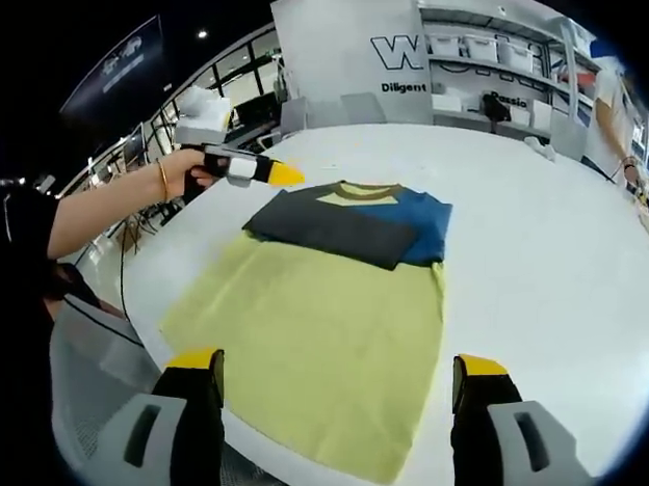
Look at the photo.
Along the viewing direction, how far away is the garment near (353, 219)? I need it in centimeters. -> about 35.1 cm
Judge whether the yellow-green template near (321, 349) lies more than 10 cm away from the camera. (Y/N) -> Y
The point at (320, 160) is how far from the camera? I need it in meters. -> about 0.631 m
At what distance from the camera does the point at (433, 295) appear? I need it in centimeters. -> about 21.7 cm
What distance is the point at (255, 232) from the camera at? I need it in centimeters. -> about 39.1 cm
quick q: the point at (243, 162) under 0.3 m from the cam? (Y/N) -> Y
